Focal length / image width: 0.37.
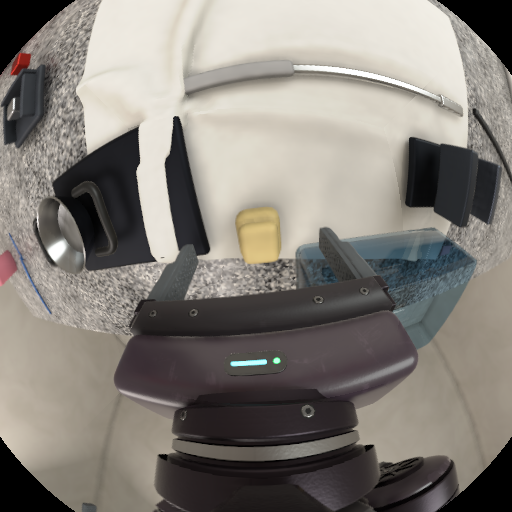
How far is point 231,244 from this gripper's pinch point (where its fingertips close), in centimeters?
4.2

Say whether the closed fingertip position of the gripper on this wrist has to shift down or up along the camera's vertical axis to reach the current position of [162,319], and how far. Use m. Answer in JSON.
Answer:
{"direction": "down", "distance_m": 0.036}

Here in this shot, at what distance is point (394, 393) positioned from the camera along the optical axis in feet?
3.500

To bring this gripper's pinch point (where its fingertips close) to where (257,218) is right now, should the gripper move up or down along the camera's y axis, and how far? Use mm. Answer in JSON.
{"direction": "up", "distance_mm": 22}

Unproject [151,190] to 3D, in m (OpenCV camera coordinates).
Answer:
(-0.094, -0.059, 0.145)

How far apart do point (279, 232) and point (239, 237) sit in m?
0.037

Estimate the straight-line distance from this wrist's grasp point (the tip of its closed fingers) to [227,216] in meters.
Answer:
0.044

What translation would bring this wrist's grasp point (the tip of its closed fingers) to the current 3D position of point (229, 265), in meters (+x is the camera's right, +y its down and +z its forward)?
(-0.030, 0.020, 0.047)

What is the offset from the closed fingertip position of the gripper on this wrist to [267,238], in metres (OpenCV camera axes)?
(0.009, -0.005, -0.012)

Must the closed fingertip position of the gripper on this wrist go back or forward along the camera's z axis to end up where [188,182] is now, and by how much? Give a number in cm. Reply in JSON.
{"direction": "back", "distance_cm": 1.8}

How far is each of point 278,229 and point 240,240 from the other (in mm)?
36

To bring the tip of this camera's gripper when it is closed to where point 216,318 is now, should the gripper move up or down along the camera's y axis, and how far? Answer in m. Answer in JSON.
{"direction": "down", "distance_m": 0.033}

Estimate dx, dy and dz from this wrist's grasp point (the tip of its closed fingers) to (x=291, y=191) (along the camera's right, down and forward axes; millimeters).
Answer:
(33, -51, 4)

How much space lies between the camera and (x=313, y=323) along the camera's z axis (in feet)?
0.201

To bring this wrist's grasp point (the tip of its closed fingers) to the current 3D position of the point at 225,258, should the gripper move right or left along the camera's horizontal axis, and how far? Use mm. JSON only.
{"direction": "left", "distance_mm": 34}

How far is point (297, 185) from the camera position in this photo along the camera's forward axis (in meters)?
0.165

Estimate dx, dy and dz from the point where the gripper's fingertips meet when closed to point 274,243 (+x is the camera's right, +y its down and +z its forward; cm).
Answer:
(1.5, -0.1, -0.9)

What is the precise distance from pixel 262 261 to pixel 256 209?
0.046 m

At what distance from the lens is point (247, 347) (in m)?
0.055

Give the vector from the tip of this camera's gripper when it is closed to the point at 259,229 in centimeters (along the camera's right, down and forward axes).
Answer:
(0.2, -1.2, -1.6)
